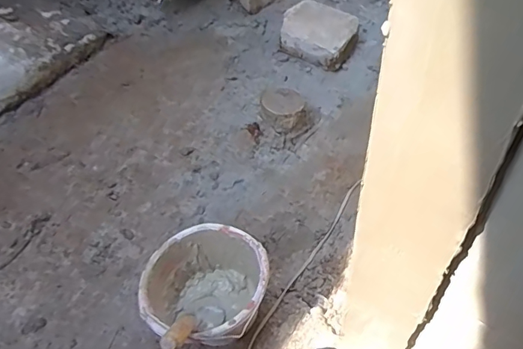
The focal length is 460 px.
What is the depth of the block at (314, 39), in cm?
146.3
